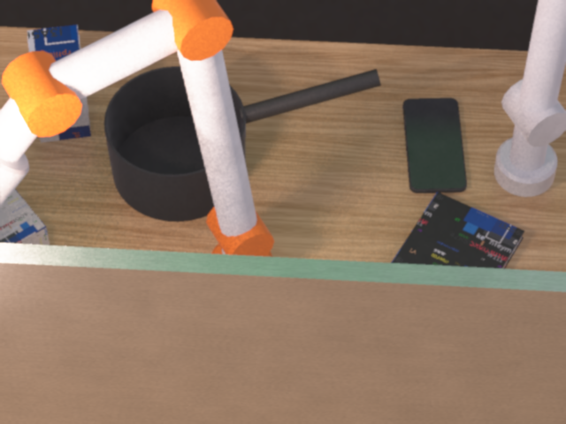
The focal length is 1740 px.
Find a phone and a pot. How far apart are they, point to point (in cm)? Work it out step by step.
Phone: pixel (434, 146), depth ≈ 216.9 cm
Pot: pixel (172, 141), depth ≈ 217.9 cm
Offset in the image plane ≈ 32.8 cm
Depth offset = 217.9 − 216.9 = 1.0 cm
Total distance = √(offset in the image plane² + depth offset²) = √(32.8² + 1.0²) = 32.8 cm
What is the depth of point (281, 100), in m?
2.090
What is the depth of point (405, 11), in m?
2.707
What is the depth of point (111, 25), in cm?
277.8
